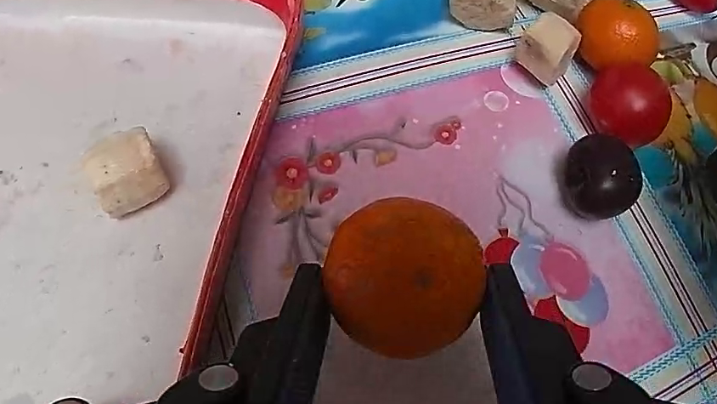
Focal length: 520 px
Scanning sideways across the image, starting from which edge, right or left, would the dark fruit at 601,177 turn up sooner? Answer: Right.
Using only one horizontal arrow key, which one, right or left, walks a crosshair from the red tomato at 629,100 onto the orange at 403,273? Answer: Left.
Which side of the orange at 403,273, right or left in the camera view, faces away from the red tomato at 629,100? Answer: Left.
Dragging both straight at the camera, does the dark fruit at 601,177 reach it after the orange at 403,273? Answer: Yes.
